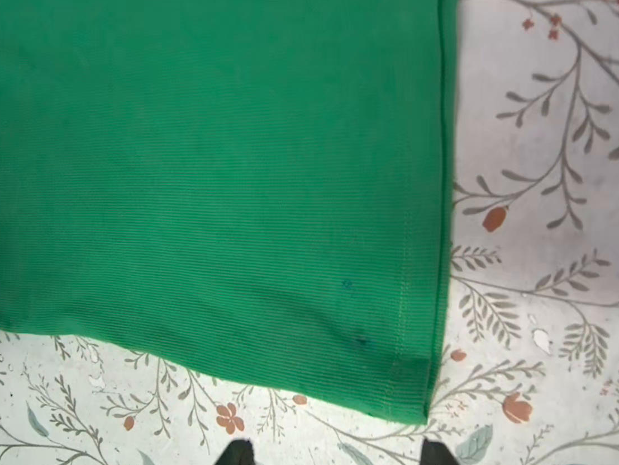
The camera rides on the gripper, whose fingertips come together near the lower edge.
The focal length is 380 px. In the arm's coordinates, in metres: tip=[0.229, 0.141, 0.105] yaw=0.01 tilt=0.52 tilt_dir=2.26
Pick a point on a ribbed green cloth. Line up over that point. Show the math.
Ribbed green cloth: at (137, 119)
Where the gripper would land: (399, 347)
Offset right in the picture ≈ -0.147 m
Offset up in the picture ≈ 0.111 m
Picture right, in the arm's axes = (cos(yaw), sin(yaw)) = (cos(0.01), sin(0.01)) = (1.000, 0.010)
Picture up, in the arm's axes = (-sin(yaw), cos(yaw)) = (-0.010, 1.000)
Move = offset right × picture right + offset up × picture up = -0.147 × (1.000, 0.010) + 0.111 × (-0.010, 1.000) = (-0.148, 0.110) m
Target = tip + move = (0.229, 0.141) + (-0.148, 0.110) = (0.081, 0.251) m
Length of the move = √((-0.148)² + 0.110²) = 0.184 m
Lined up before moving (within 0.02 m)? 0.184 ≥ 0.02, so no
